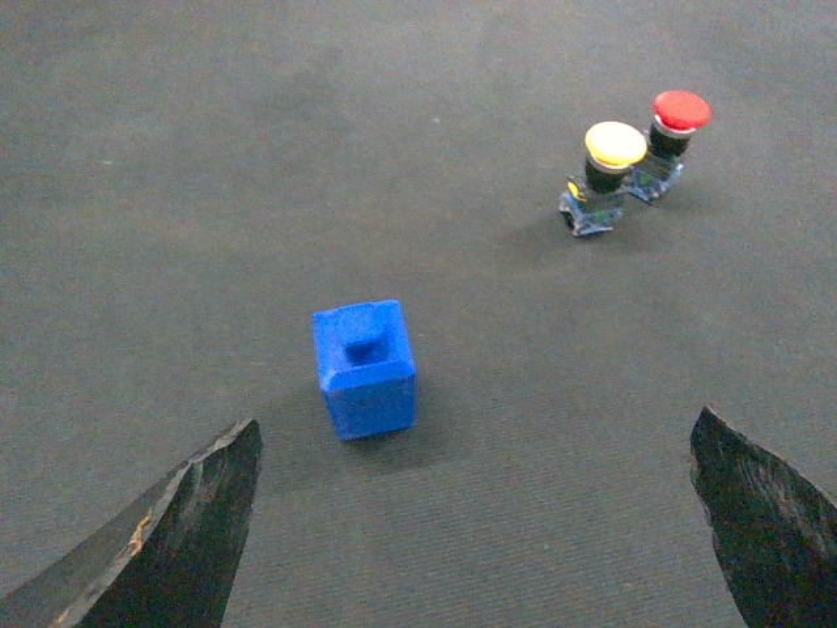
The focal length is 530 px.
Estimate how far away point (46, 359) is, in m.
0.330
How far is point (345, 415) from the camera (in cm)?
26.5
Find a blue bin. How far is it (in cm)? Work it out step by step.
Position in the image: (361, 343)
Opposite edges: (319, 378), (412, 360)
Apparent span = √((412 − 319)² + (378 − 360)²) = 95 px
Real span ≈ 4.4 cm
Depth = focal length × real span / apparent span = 530 × 4.4 / 95 = 24.5 cm
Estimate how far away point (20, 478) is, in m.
0.286
